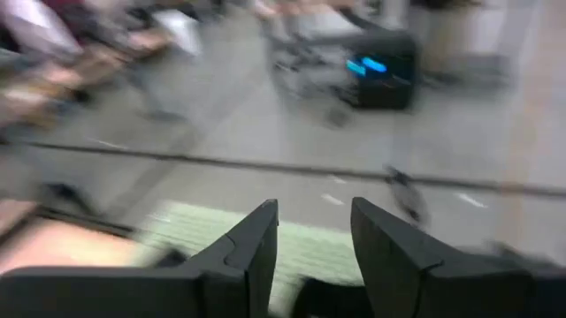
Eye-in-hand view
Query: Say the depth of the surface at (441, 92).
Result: Measured from the camera, the surface at (441, 92) is 2.28 m away.
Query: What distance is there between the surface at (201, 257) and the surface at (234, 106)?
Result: In the real scene, the surface at (201, 257) and the surface at (234, 106) are separated by 2.81 m, point to point.
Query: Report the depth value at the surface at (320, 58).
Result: The surface at (320, 58) appears at a camera distance of 2.63 m.
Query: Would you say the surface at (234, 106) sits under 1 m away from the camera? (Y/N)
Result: N
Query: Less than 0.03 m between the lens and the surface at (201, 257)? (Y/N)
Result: N
